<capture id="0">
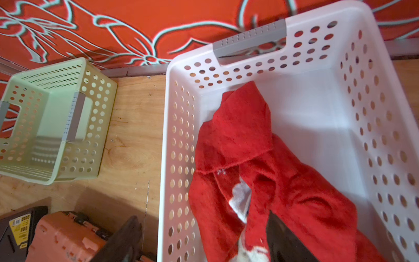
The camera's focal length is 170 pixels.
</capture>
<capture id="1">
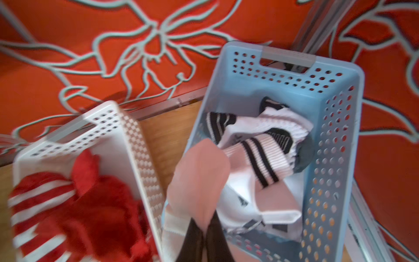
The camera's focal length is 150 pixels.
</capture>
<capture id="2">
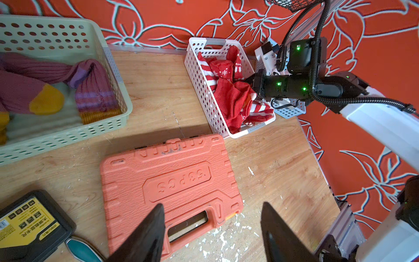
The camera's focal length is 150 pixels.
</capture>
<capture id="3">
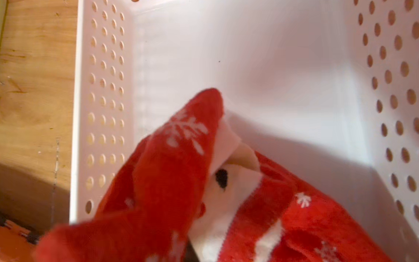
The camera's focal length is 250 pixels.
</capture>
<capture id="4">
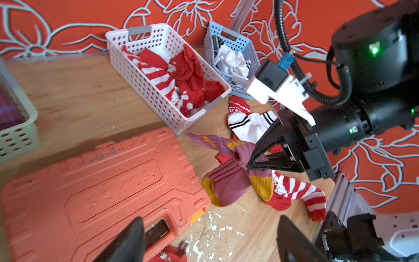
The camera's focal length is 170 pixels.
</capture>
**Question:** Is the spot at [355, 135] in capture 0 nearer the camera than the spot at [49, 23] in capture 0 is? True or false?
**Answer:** True.

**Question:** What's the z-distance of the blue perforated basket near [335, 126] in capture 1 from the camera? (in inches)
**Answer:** About 8.8 inches.

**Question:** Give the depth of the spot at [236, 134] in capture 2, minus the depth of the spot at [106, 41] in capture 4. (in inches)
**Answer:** -4.6 inches.

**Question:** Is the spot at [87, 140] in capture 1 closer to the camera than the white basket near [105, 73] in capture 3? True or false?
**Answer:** False.

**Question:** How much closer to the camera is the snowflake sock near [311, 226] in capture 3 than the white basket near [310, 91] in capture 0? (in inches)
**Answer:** 2.1 inches.

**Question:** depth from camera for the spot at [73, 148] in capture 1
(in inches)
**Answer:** About 12.3 inches.

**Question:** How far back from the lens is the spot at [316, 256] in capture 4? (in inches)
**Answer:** About 2.7 inches.

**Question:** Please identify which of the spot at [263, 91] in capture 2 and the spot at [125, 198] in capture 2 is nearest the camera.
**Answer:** The spot at [125, 198] in capture 2.

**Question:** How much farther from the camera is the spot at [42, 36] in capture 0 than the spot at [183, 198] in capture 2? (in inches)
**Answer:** 2.2 inches.

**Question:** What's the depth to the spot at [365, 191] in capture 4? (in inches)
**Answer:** About 26.0 inches.

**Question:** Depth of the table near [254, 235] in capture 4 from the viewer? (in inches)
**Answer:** About 16.1 inches.

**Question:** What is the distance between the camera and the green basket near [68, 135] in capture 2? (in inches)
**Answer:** About 9.8 inches.

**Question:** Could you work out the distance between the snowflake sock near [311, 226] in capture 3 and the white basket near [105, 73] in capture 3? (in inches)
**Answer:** About 7.0 inches.

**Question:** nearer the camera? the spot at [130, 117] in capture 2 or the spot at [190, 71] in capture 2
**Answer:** The spot at [130, 117] in capture 2.

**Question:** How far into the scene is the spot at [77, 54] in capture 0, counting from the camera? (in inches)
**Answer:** About 15.6 inches.

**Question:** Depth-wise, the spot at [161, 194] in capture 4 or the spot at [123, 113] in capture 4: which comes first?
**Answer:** The spot at [161, 194] in capture 4.

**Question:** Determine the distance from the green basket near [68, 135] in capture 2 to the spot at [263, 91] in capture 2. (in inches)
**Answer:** About 16.8 inches.

